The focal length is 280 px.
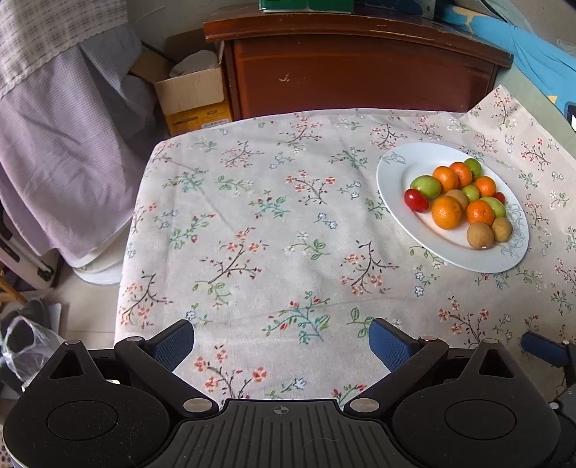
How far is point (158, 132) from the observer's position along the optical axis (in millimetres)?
508

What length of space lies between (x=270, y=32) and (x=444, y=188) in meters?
0.277

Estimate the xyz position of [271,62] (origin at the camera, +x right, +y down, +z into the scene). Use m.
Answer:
(-0.020, -0.230, 0.331)

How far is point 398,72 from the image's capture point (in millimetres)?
357

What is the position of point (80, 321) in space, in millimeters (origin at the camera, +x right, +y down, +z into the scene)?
(-513, 208, 542)

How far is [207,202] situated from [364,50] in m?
0.295

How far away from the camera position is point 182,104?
0.464m

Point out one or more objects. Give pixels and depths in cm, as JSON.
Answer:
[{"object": "flowered cloth", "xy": [265, 203], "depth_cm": 29.9}, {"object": "open cardboard box", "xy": [193, 93], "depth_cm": 45.4}, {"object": "dark wooden cabinet", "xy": [357, 74], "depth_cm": 35.7}, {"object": "tabletop", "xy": [243, 234], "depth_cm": 27.4}]

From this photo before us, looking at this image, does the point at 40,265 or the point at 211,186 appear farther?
the point at 40,265

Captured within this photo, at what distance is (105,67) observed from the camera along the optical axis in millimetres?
334

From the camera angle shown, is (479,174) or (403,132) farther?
(403,132)

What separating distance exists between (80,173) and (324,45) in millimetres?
456

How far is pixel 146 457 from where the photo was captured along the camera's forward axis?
0.037 metres

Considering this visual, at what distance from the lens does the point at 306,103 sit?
1.276ft

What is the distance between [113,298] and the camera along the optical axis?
1.923 feet

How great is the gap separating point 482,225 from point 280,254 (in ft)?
0.677

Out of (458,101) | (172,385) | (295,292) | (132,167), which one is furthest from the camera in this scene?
(132,167)

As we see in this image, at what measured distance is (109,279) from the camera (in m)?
0.597
